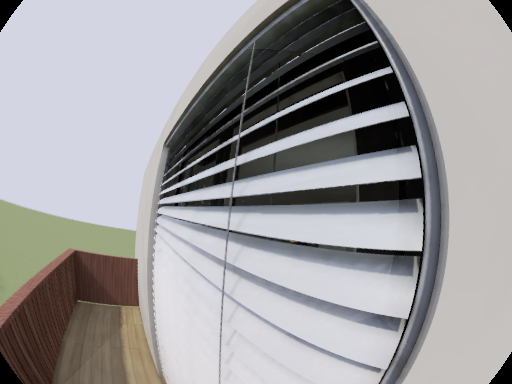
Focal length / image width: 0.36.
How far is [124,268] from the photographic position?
1.983 metres

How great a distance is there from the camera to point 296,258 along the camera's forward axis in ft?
0.739

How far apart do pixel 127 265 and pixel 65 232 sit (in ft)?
129.511

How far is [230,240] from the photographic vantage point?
36.0cm

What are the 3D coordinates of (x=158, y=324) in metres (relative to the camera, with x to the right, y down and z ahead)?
(-0.652, 0.886, 0.865)

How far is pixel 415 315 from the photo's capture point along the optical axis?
3.45 inches

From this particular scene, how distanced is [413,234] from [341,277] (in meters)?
0.087

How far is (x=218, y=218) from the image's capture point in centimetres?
38.2

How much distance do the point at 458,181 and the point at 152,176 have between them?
1.736m

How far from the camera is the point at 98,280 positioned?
168.4 centimetres

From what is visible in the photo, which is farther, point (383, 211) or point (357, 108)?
point (357, 108)

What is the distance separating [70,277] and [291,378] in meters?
2.850

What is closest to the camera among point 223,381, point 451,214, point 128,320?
point 451,214

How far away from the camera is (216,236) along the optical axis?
0.409m

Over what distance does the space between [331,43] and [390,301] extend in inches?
15.60

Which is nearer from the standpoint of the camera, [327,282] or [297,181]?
[327,282]

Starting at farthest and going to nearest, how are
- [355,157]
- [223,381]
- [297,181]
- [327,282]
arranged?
[223,381], [297,181], [355,157], [327,282]

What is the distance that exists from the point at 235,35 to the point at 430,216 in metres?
0.711

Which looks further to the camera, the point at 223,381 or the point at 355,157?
the point at 223,381

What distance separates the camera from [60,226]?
73.443ft

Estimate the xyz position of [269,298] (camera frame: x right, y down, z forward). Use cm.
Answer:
(2.0, 15.6, 23.5)

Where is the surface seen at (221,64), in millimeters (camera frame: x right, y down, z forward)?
(-116, -428, 499)

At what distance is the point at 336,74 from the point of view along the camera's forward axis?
356mm
